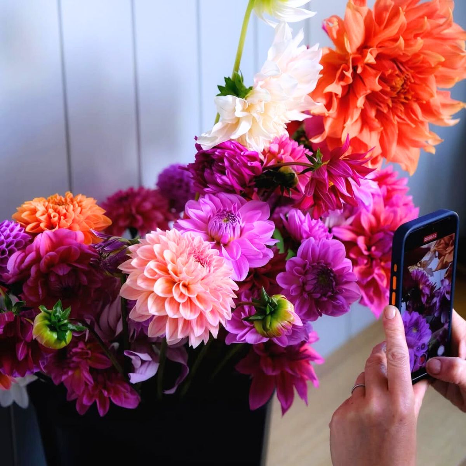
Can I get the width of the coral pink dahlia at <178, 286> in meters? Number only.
0.093
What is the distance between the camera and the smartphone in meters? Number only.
0.868
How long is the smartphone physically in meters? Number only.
0.163
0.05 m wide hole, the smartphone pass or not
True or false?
false
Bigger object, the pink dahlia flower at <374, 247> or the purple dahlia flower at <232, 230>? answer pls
pink dahlia flower
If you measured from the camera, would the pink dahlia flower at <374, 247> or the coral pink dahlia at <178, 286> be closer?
coral pink dahlia
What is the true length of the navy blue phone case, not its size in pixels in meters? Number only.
0.152
